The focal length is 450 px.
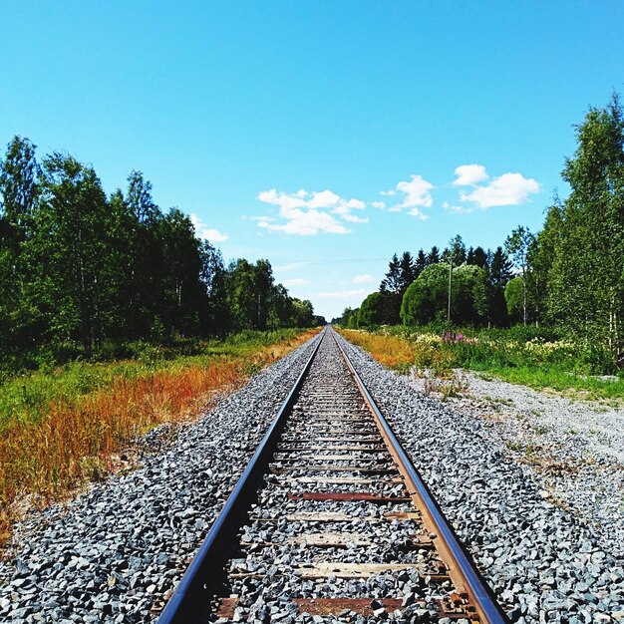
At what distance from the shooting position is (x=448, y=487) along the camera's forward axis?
176 inches

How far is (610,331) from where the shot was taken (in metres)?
12.6

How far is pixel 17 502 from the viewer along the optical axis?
438cm

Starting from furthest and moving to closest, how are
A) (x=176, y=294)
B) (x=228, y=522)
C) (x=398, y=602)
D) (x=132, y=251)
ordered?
(x=176, y=294)
(x=132, y=251)
(x=228, y=522)
(x=398, y=602)

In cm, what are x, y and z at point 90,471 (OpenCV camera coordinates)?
(-251, 181, 512)

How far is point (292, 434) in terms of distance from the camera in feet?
22.0

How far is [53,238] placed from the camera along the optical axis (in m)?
18.7

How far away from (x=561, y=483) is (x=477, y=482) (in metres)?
0.93

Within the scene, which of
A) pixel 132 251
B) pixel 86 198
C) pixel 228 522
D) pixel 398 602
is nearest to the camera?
pixel 398 602

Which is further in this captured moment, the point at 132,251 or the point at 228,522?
the point at 132,251

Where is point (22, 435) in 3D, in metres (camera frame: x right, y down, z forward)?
(-3.75, 1.59, 5.85)

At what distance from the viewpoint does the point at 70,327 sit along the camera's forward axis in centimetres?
1936

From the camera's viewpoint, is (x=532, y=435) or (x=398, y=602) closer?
(x=398, y=602)

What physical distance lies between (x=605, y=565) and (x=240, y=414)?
6276 millimetres

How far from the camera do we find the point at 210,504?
4.08 m

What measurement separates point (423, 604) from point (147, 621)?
153 cm

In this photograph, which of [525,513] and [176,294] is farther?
[176,294]

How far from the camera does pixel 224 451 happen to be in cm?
587

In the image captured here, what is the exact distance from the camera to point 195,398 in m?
10.2

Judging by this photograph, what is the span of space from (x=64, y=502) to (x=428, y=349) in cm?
1595

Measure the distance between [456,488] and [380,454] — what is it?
1.35m

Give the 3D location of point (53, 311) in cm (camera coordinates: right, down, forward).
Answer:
(-1153, -2, 2012)

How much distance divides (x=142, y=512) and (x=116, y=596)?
4.02ft
